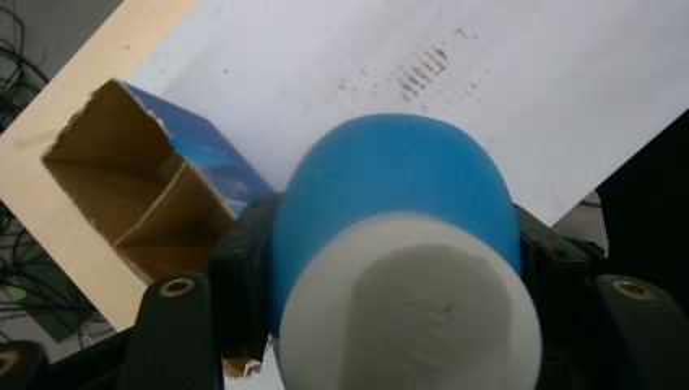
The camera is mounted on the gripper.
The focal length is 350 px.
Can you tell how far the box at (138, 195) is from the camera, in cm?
37.6

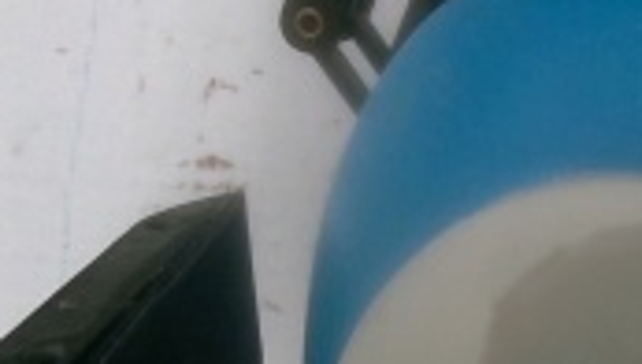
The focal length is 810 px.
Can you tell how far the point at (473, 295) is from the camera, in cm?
6.7

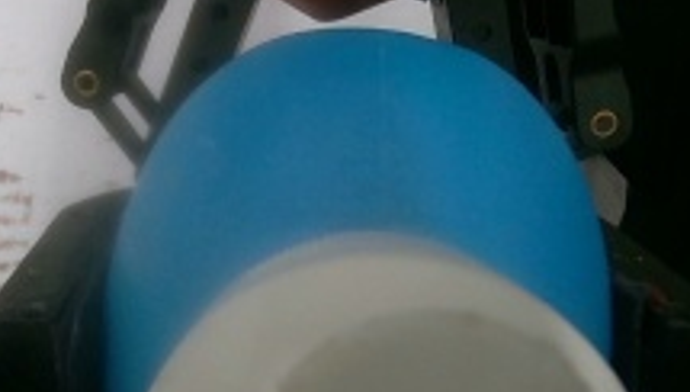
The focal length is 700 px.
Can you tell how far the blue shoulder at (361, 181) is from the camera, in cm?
6.5

